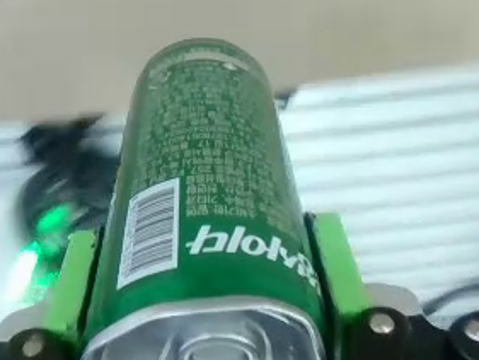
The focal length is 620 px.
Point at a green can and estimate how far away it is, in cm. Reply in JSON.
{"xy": [201, 335], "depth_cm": 10.3}
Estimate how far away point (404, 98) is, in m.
0.518
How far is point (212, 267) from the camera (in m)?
0.108
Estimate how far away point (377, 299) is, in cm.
11.0
